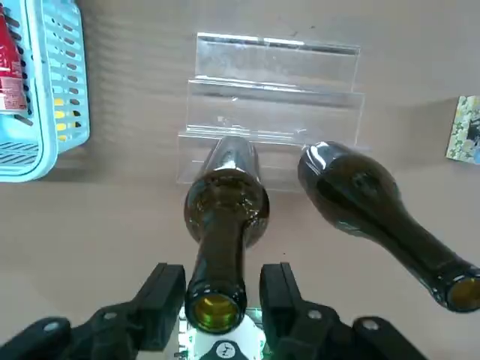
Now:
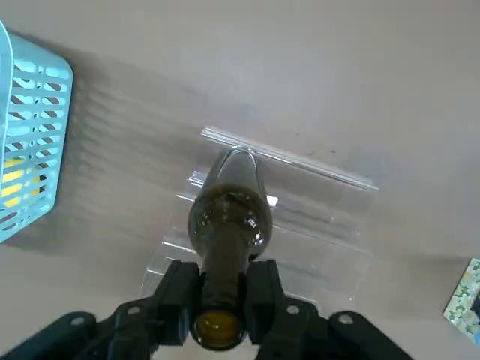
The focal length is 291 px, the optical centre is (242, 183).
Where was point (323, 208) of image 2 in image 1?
[317, 80]
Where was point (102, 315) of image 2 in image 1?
[150, 228]
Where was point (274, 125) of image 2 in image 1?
[257, 15]
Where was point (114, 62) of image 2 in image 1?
out of view
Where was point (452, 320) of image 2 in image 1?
[454, 156]
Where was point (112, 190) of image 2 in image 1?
[133, 109]
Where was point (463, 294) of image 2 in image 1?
[459, 130]
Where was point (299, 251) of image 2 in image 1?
[305, 126]
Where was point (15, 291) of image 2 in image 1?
[73, 222]
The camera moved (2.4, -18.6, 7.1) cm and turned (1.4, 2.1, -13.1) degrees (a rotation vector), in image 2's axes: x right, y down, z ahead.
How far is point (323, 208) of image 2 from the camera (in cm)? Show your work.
Same point in image 1: (317, 80)
Lens distortion: small
With the camera's turn undone = (317, 80) rotated by (-1.4, -2.1, 13.1) degrees = (325, 107)
Shift in y = 107 - 208 = -101 px
Pixels from centre = 107 - 183 = -76 px
Depth = (focal length × move down - pixels from centre × move ahead) / shift = (291 × (-18.6) - (-76) × 7.1) / (-101) = (-5412.6 - (-539.6)) / (-101) = -4873 / (-101) = 48.2 cm
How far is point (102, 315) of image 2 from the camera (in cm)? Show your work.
Same point in image 1: (150, 228)
Lens distortion: small
With the camera's turn undone = (150, 228) rotated by (-1.4, -2.1, 13.1) degrees = (129, 212)
Shift in y = 212 - 315 = -103 px
Pixels from centre = 212 - 183 = 29 px
Depth = (focal length × move down - pixels from centre × move ahead) / shift = (291 × (-18.6) - 29 × 7.1) / (-103) = (-5412.6 - 205.9) / (-103) = -5618.5 / (-103) = 54.5 cm
